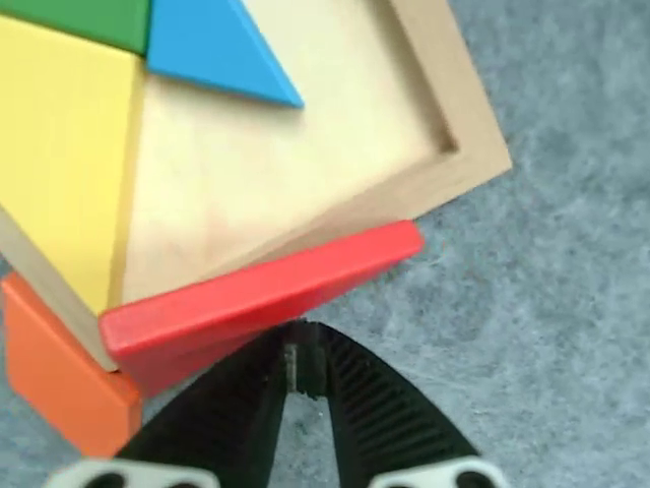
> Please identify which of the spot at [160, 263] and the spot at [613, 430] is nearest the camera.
The spot at [160, 263].
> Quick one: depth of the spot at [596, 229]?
Approximately 0.121m.
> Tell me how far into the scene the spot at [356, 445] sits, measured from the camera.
Approximately 0.082m.
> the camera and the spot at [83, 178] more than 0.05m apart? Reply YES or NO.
YES.
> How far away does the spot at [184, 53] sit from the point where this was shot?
Approximately 0.098m.
